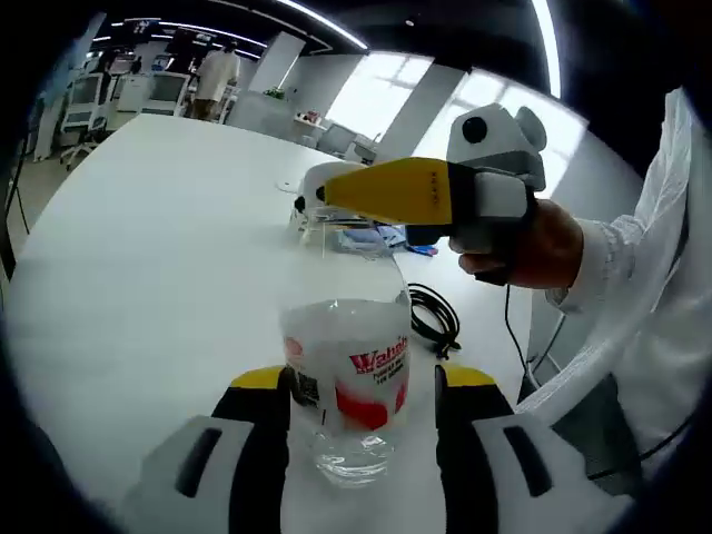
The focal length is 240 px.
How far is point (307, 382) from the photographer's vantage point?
3.48 inches

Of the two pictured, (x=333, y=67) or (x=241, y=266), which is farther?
(x=333, y=67)

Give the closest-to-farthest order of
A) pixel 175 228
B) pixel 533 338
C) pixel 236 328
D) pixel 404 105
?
pixel 236 328, pixel 175 228, pixel 533 338, pixel 404 105

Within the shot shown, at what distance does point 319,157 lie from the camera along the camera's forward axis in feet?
3.060

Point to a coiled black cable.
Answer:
(432, 312)

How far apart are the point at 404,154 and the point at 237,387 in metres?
3.248

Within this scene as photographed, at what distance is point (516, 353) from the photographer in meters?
0.405

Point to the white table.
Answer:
(134,245)

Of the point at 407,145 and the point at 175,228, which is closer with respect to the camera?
the point at 175,228

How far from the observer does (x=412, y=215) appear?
0.087 m

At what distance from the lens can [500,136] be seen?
127 millimetres

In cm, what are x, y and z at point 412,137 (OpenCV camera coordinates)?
(66.0, -171.7, 278.9)

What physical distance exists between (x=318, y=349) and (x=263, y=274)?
0.179 meters

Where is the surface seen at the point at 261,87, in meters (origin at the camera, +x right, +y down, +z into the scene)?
(-2.377, -4.156, 3.939)

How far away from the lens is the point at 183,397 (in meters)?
0.100

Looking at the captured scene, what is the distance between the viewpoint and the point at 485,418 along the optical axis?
0.063m

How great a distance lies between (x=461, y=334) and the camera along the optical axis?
352 millimetres

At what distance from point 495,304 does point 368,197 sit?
63.6cm

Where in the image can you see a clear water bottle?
[345, 367]

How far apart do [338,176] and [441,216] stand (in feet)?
0.141

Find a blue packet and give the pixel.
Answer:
[384,236]
